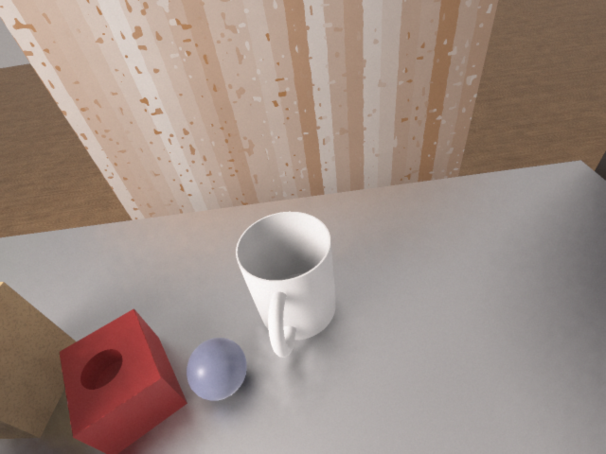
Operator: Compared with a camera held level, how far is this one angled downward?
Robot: approximately 43°
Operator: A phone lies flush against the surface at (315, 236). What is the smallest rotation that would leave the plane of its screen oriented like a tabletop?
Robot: approximately 90°
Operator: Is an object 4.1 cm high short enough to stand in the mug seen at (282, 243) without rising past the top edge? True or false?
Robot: true
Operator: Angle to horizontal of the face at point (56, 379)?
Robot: approximately 90°
